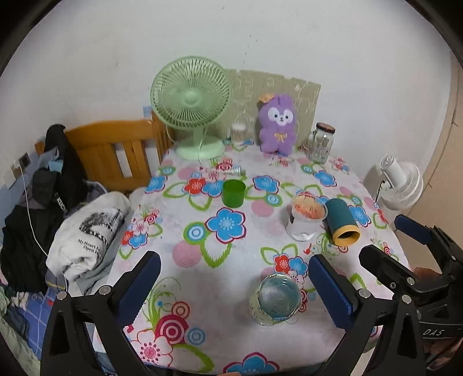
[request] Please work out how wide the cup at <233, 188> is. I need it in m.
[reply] 0.048 m
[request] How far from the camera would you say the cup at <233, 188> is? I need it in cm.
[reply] 41.2 cm
